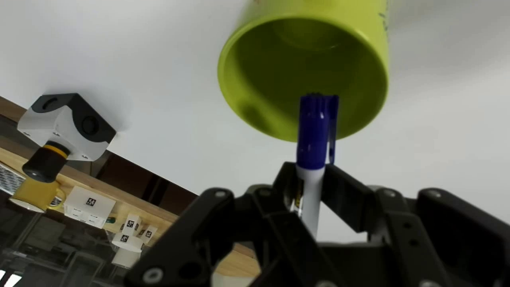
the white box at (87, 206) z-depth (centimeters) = 86.4
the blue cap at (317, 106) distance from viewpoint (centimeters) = 14.2
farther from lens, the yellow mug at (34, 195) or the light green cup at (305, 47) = yellow mug
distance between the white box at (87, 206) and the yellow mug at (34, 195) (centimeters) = 13.8
